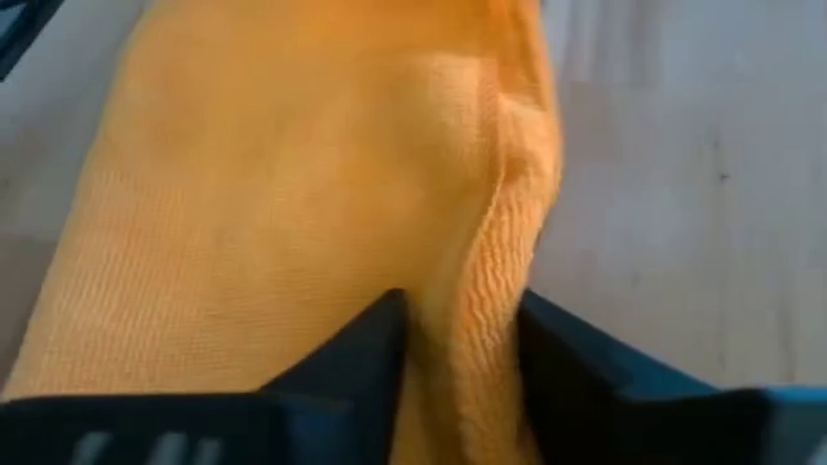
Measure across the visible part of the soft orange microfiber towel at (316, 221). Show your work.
Actual size ≈ 13.1 cm
Opposite edges: (74, 204), (537, 237)
Apparent size = √((537 − 74)² + (237 − 204)²) = 464 px
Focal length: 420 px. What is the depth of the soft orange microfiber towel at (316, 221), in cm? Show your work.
Distance = focal length × actual size / apparent size = 420 × 13.1 / 464 = 11.9 cm
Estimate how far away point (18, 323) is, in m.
0.125
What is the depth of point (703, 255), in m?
0.102
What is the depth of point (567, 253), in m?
0.107
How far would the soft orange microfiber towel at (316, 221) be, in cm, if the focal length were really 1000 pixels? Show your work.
Distance = focal length × actual size / apparent size = 1000 × 13.1 / 464 = 28.2 cm
